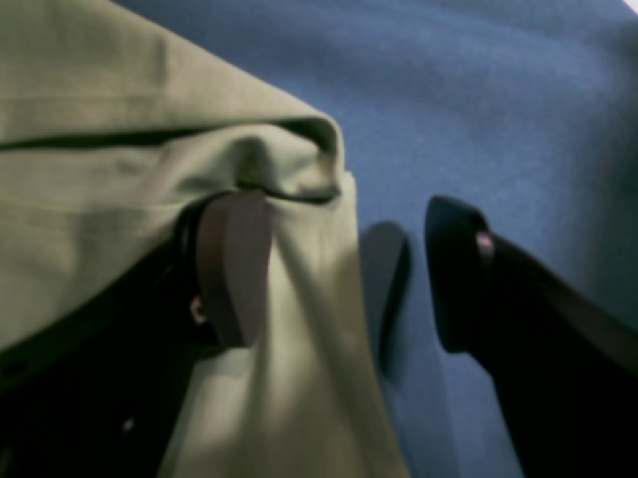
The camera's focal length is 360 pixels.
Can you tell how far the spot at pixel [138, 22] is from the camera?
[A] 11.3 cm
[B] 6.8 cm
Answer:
A
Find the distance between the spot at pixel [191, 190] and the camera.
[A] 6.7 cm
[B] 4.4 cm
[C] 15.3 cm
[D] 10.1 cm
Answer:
D
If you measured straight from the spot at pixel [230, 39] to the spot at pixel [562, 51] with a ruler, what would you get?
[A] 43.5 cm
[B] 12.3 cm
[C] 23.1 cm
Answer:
B
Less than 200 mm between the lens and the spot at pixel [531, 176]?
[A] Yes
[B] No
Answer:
A
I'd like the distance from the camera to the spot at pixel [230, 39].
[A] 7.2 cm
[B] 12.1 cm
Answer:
B
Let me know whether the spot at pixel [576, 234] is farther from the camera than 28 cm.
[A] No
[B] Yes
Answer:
A
